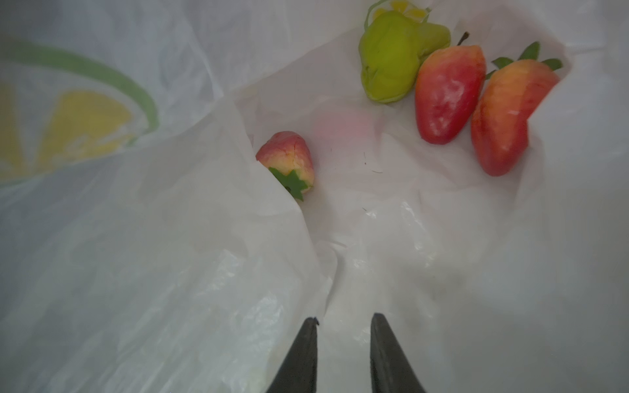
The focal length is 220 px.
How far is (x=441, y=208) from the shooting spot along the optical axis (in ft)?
0.583

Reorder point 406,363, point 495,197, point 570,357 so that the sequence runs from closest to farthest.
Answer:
point 406,363 → point 570,357 → point 495,197

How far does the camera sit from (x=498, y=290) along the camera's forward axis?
14.7 cm

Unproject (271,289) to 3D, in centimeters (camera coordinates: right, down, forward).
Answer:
(-4.4, 7.3, 18.5)

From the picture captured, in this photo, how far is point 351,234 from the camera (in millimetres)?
189

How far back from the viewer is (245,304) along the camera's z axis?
18.6 centimetres

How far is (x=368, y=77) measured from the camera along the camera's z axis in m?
0.208

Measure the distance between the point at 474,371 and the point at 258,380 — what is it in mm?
145

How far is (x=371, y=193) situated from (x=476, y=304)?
10.4 centimetres

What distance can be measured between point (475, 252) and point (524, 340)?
0.053 m

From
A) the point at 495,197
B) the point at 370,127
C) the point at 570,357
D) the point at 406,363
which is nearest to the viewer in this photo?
the point at 406,363

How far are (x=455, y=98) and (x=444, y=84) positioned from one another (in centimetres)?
1.3

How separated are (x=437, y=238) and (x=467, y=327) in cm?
5.6

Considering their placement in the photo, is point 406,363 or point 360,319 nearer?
point 406,363

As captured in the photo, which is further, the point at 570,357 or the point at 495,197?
the point at 495,197

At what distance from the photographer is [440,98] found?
0.179 m

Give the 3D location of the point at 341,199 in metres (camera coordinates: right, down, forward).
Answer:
(0.017, 0.003, 0.203)

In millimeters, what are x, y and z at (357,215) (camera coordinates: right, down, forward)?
(31, 15, 193)

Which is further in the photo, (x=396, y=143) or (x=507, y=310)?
(x=396, y=143)

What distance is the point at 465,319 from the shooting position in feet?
0.477

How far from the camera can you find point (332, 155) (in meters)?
0.228

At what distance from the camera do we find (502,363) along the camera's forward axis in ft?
0.434

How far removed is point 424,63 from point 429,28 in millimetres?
39
